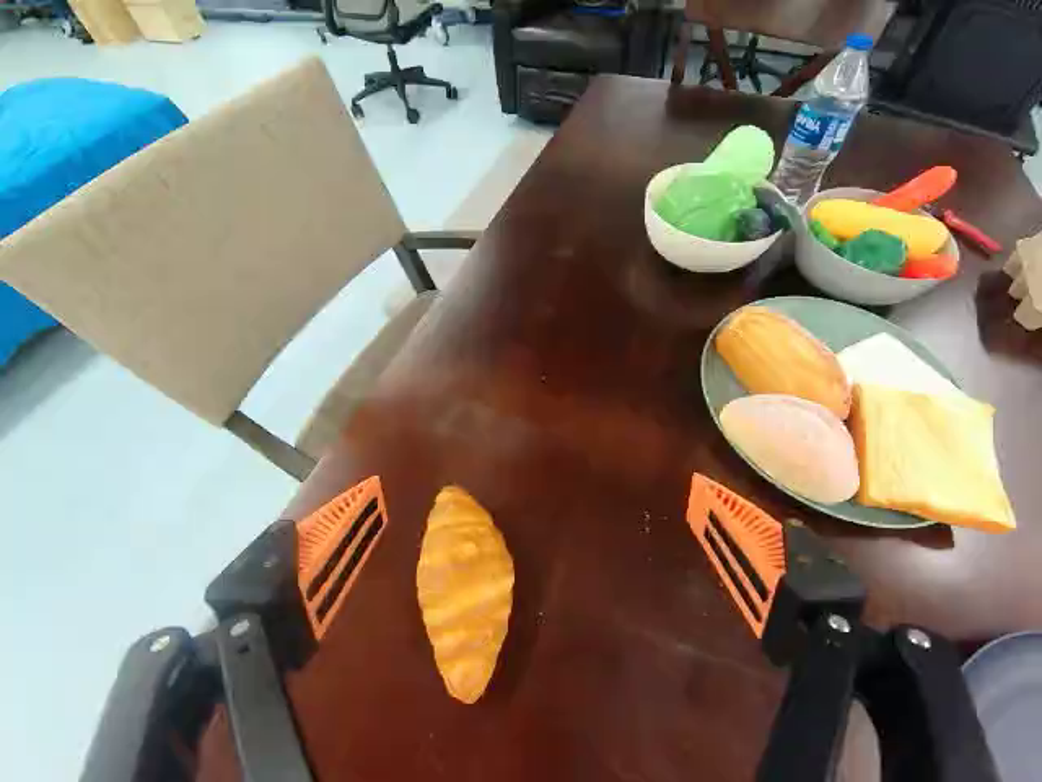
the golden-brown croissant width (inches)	2.6
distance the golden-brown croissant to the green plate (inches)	11.9
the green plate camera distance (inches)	15.3
